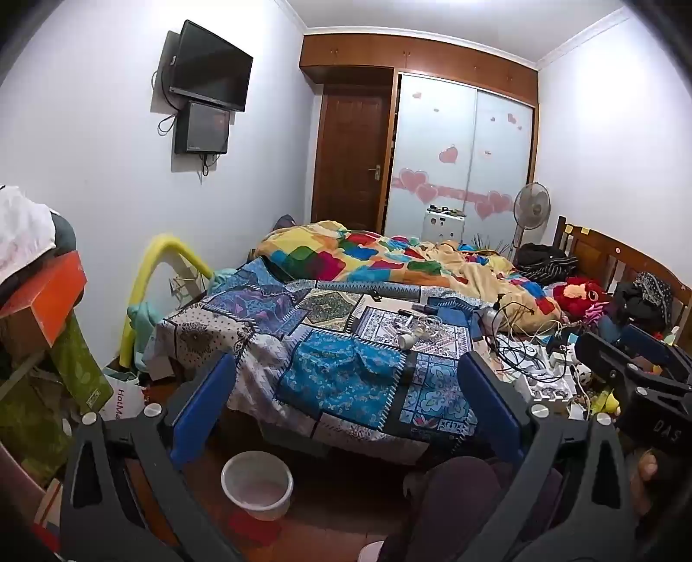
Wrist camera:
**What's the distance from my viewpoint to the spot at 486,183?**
~2.22 m

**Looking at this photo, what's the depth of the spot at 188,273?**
~1.35 m

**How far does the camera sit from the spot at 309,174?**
~3.08 m

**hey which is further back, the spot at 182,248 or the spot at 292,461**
the spot at 182,248

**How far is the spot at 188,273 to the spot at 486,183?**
~2.60 m

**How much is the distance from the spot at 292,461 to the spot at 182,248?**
~1.14 m

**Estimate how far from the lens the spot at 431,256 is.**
~1.43 m

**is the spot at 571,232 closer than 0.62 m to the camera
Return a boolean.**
false

